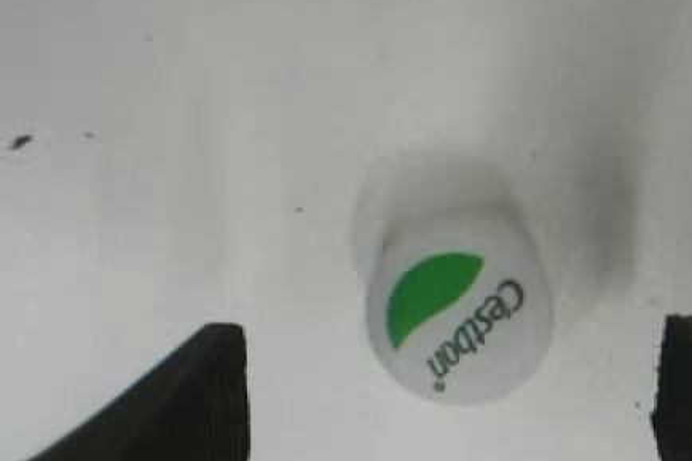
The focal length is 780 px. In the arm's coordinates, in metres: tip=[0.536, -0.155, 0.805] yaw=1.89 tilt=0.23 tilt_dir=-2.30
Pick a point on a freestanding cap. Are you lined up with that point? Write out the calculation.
Freestanding cap: pixel (458, 316)
Going straight down, the gripper lands at: (457, 371)
Error right in the picture ≈ 0.001 m
Error up in the picture ≈ 0.009 m
Picture right, in the arm's axes = (cos(yaw), sin(yaw)) = (cos(1.89), sin(1.89)) = (-0.314, 0.949)
Picture up, in the arm's axes = (-sin(yaw), cos(yaw)) = (-0.949, -0.314)
Move = error right · picture right + error up · picture up = 0.001 · (-0.314, 0.949) + 0.009 · (-0.949, -0.314) = (-0.009, -0.002) m
New position = tip + move = (0.536, -0.155) + (-0.009, -0.002) = (0.527, -0.157) m
Distance to move = √((-0.009)² + (-0.002)²) = 0.009 m
Lined up (within 0.02 m)? 0.009 < 0.02, so yes
